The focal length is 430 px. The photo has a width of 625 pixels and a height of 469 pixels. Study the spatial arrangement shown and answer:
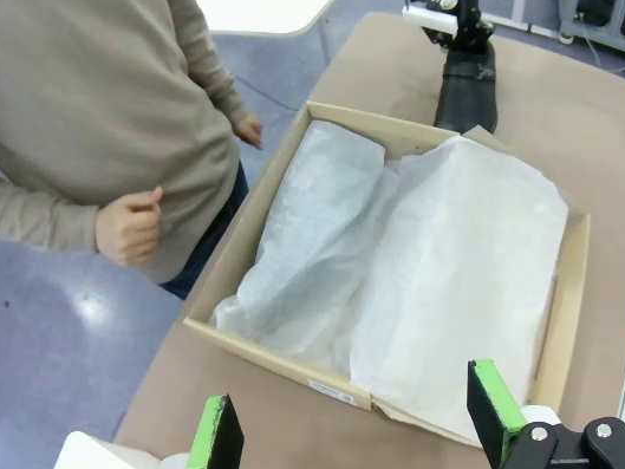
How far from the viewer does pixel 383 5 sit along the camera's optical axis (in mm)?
2230

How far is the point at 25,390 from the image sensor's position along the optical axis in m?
1.58

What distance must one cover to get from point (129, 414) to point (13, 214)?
0.32 metres

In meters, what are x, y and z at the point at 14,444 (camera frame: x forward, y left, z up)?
(1.463, 1.378, -0.951)

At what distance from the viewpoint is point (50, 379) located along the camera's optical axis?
5.192 feet

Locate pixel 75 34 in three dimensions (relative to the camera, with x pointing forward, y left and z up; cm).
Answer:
(42.0, 28.3, 24.1)

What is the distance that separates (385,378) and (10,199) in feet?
1.72

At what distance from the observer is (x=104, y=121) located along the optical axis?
0.51 metres

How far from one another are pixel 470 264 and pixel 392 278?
93 mm

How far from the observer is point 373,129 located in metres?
0.56

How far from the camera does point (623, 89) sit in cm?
65.5

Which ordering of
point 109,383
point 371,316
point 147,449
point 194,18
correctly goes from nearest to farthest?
point 371,316 → point 147,449 → point 194,18 → point 109,383

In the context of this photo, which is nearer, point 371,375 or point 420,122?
point 371,375

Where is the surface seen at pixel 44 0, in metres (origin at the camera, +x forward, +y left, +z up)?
(0.371, 0.306, 0.271)

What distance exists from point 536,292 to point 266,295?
0.32m

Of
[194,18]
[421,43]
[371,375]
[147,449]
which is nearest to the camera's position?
[371,375]

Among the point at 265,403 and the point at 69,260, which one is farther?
the point at 69,260

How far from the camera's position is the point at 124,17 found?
0.47 m

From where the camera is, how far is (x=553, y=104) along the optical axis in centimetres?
65.4

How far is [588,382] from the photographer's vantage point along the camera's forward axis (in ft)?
1.44

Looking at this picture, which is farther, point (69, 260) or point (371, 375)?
point (69, 260)

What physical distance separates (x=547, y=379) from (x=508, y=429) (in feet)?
1.42

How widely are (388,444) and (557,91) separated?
2.159 feet
